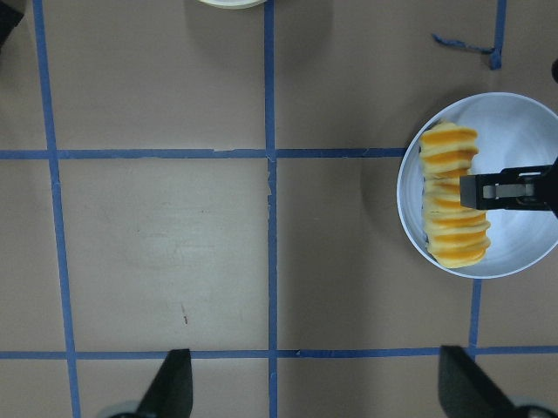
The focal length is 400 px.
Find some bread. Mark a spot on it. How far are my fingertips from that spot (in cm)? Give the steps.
Where the fingertips would meet: at (312, 355), depth ≈ 16.0 cm
Bread: at (456, 228), depth ≈ 41.6 cm
Ahead = object depth - fingertip depth = 41.6 - 16.0 = 25.6 cm
Right of the fingertips ≈ 16.8 cm
Down from the fingertips ≈ -3.9 cm
Total distance = √(ahead² + right² + down²) = √(25.6² + 16.8² + (-3.9)²) = 30.9 cm
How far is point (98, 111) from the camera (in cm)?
43.6
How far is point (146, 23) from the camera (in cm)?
42.2
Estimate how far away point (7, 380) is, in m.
0.489
